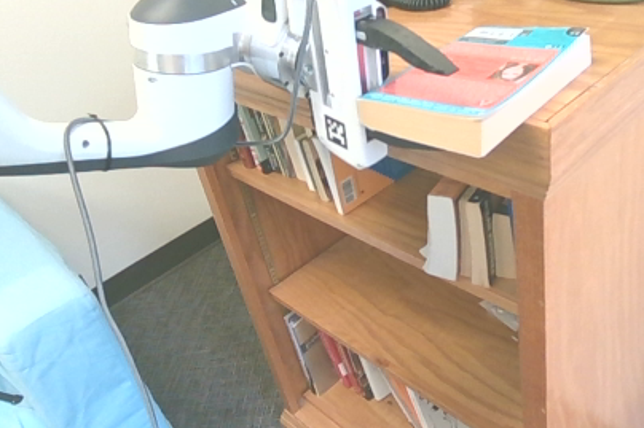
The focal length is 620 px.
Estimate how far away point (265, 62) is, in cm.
60.5
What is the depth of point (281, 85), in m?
0.61
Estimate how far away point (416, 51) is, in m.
0.50
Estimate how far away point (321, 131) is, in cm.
64.5
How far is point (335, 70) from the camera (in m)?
0.57
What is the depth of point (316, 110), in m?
0.63
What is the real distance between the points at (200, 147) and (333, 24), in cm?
19.1
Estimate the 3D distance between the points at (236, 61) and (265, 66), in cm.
3.6
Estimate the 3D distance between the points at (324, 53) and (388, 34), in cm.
8.3
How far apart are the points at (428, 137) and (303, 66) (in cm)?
14.2
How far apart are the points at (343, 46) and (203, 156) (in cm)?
19.1
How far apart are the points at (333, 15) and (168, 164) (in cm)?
23.0
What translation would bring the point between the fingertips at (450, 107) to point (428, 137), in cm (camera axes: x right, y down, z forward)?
-1.6, 2.2, 3.1
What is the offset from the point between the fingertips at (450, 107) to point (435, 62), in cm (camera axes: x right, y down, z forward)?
-1.4, -3.1, -2.9
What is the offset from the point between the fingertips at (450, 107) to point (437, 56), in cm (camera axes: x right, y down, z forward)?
-1.2, -3.7, -2.2
